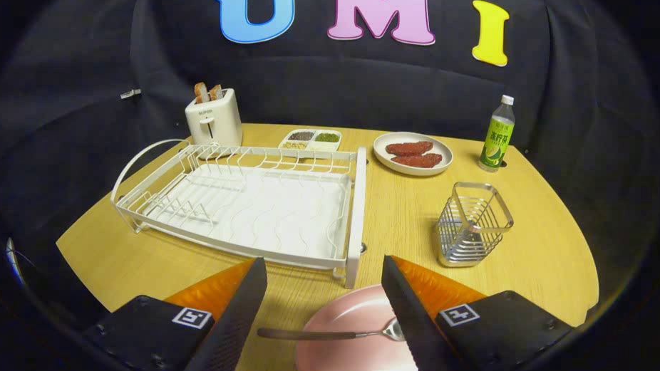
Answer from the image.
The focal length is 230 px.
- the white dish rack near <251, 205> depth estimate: 41.0 centimeters
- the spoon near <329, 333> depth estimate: 20.8 centimeters
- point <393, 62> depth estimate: 61.9 centimeters
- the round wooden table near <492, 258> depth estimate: 29.1 centimeters
